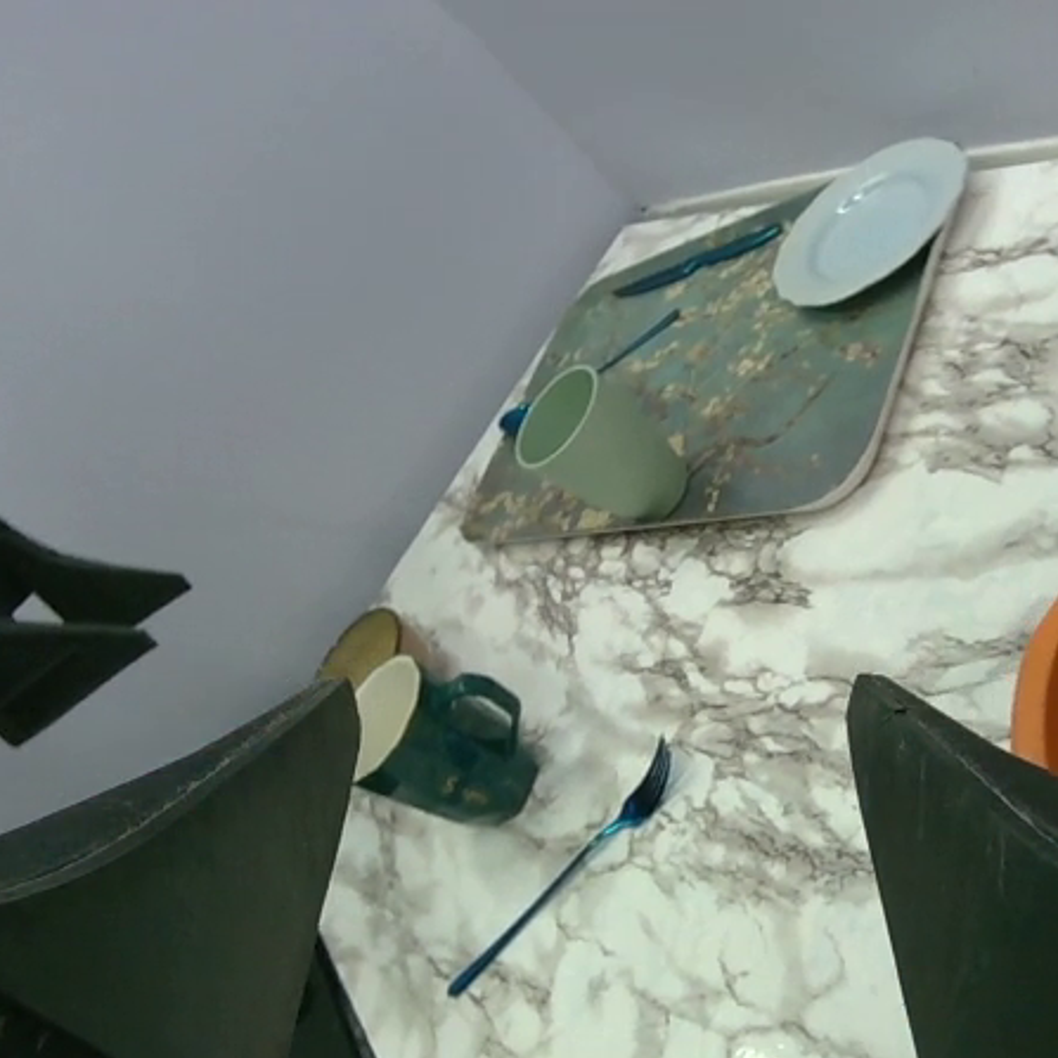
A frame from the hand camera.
The physical width of the green cup at pixel (588, 436) comes out to 7.7 cm.
The small white plate at pixel (881, 211) sits 65.3 cm from the camera.
The distance between the lens and the green cup at pixel (588, 436) is 58.9 cm.
The longest side of the green cup at pixel (588, 436) is approximately 12.2 cm.
